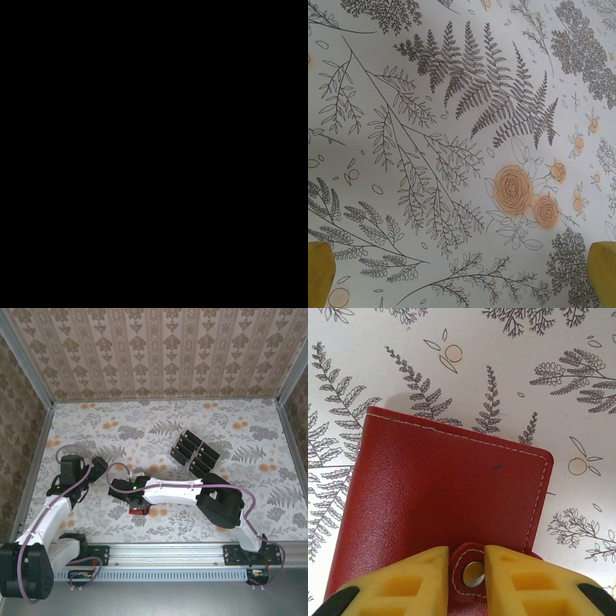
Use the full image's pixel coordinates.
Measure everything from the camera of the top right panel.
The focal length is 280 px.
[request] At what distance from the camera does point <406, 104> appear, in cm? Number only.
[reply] 18.6
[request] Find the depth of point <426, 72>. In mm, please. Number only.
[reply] 197
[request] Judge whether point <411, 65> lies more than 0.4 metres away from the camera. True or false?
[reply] false
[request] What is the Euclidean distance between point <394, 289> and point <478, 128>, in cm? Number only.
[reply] 12.3
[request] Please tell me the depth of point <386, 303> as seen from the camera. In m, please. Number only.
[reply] 0.163
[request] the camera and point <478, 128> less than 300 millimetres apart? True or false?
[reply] true
